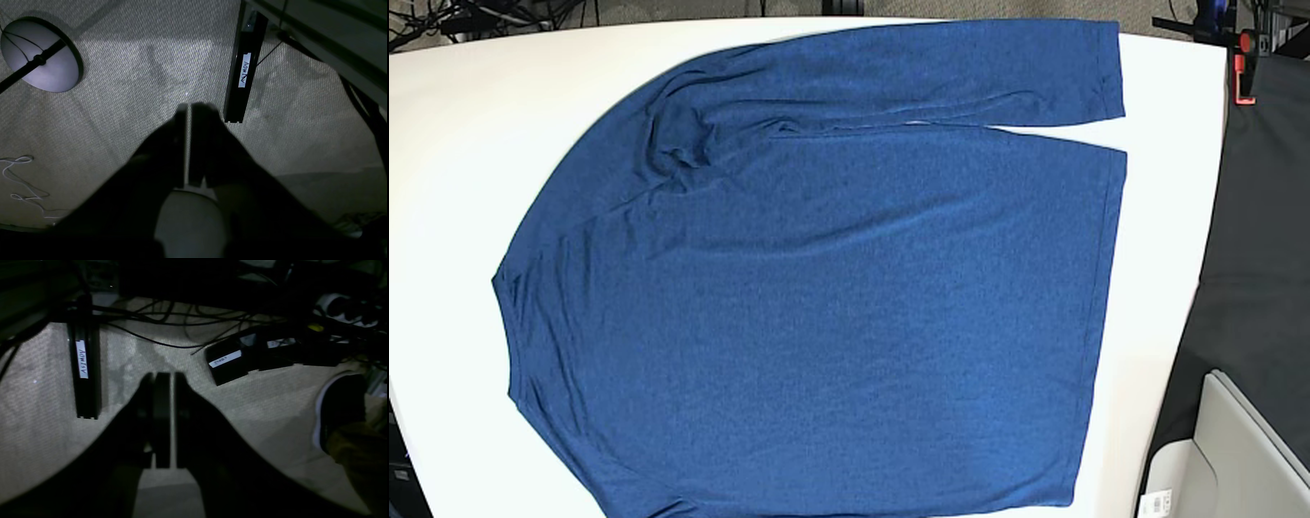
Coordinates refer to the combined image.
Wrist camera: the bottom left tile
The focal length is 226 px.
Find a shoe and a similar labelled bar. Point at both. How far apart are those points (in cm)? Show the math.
Shoe: at (339, 404), depth ≈ 60.3 cm
Similar labelled bar: at (83, 368), depth ≈ 54.0 cm
Difference in the image plane ≈ 66.4 cm
Depth difference = 60.3 - 54.0 = 6.3 cm
Distance = √(difference in the image plane² + depth difference²) = √(66.4² + 6.3²) = 66.7 cm
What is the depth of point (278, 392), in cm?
62.0
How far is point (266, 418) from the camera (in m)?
0.662
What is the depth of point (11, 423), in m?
0.613
